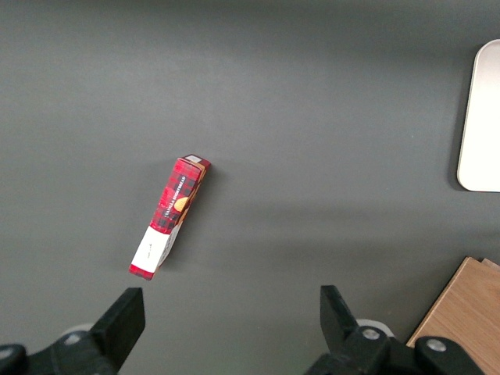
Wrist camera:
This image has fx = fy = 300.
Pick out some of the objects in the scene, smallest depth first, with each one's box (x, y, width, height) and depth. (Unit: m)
1. red and white box: [129, 155, 82, 125], 0.478 m
2. white plastic tray: [457, 40, 43, 152], 0.565 m

